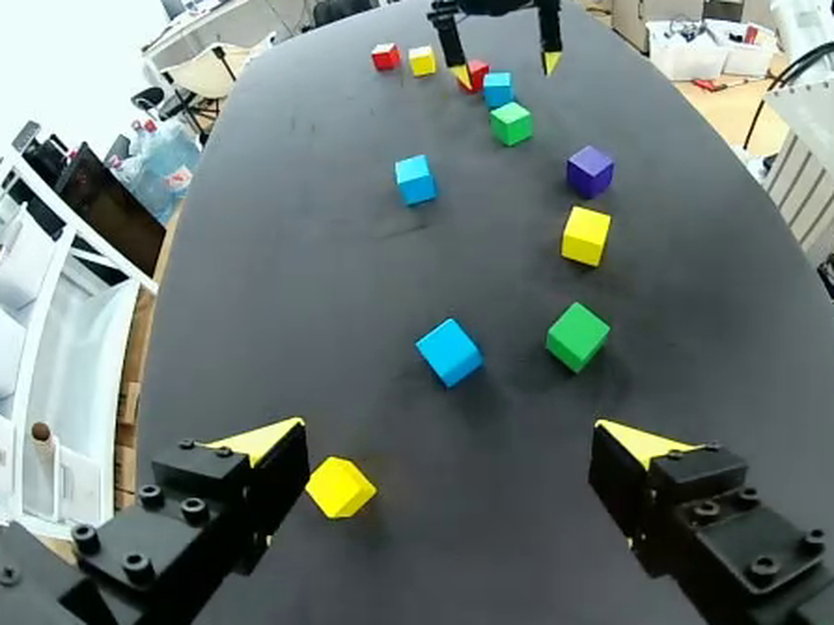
> Sweeping a ruler's edge bottom-to-top across the picture, which object does it meet first, the blue cube at (452, 353) or the yellow cube at (584, 237)?
the blue cube
> Rotate this image 180 degrees: would the blue cube at (452, 353) then appear higher than the purple cube at (588, 170)?
yes
> If someone at the camera is told to take the rightmost of the two, which do they pick, the blue cube at (452, 353) or the yellow cube at (584, 237)?
the yellow cube
> If the yellow cube at (584, 237) were nudged toward the picture's centre line, which way would it travel, left or right?
left
> Going left to right through the image, is the blue cube at (452, 353) the first of the purple cube at (588, 170) and the blue cube at (452, 353) you would count?
yes
